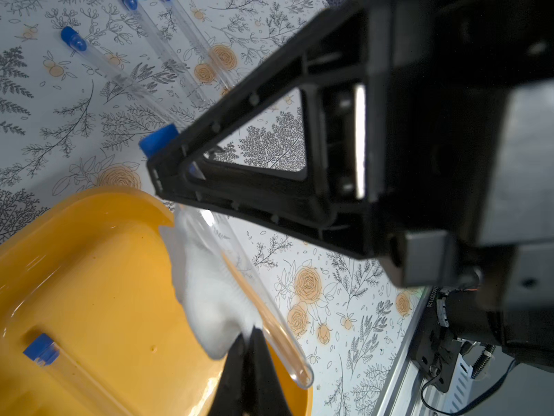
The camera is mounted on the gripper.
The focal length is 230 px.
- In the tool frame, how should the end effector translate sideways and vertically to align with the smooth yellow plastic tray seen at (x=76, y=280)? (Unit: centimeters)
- left 14.6 centimeters, then down 5.8 centimeters
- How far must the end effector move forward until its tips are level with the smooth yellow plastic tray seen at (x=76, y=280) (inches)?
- 3.6 inches
